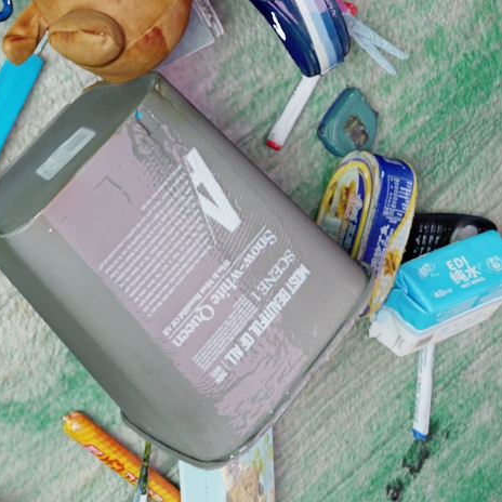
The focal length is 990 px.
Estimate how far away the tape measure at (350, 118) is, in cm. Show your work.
Edges: (345, 88), (345, 155)
True size parallel to the image plane ≈ 6.1 cm
Size in pixels = 155 − 88 = 67 px
Depth = focal length × true size / size in pixels = 990 × 6.1 / 67 = 90.1 cm
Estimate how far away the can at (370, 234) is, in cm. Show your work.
Edges: (406, 161), (363, 316)
True size parallel to the image plane ≈ 14.3 cm
Size in pixels = √((406 − 363)² + (316 − 161)²) = 161 px
Depth = focal length × true size / size in pixels = 990 × 14.3 / 161 = 87.9 cm
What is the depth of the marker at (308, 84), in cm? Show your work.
Edges: (346, 3), (271, 149)
True size parallel to the image plane ≈ 14.2 cm
Size in pixels = √((346 − 271)² + (149 − 3)²) = 164 px
Depth = focal length × true size / size in pixels = 990 × 14.2 / 164 = 85.7 cm
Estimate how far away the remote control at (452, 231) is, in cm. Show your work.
Edges: (401, 259), (496, 225)
True size parallel to the image plane ≈ 9.8 cm
Size in pixels = √((496 − 401)² + (259 − 225)²) = 101 px
Depth = focal length × true size / size in pixels = 990 × 9.8 / 101 = 96.1 cm
